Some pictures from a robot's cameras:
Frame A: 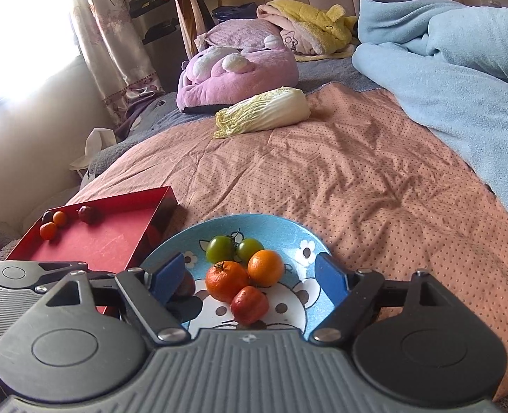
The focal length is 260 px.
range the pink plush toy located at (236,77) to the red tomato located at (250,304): 552mm
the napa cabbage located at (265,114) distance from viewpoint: 498mm
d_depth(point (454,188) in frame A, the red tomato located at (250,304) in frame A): 54mm
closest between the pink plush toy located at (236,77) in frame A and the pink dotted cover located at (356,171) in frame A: the pink dotted cover
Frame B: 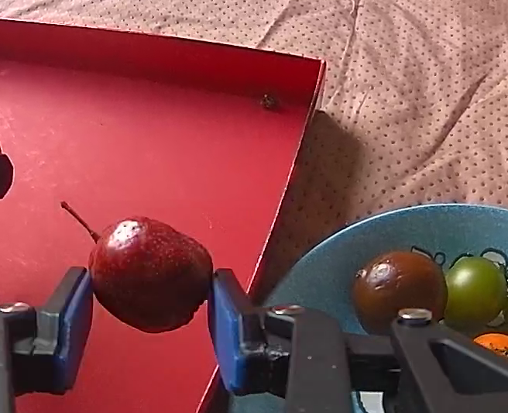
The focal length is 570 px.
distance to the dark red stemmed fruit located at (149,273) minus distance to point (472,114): -210mm
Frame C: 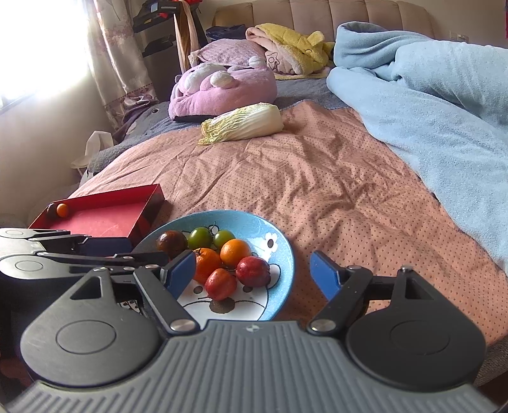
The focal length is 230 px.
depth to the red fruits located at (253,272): 231mm
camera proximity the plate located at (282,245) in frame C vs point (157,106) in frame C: the plate located at (282,245) in frame C
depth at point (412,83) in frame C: 388mm
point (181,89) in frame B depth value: 357mm
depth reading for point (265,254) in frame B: 235mm
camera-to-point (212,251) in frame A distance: 273mm
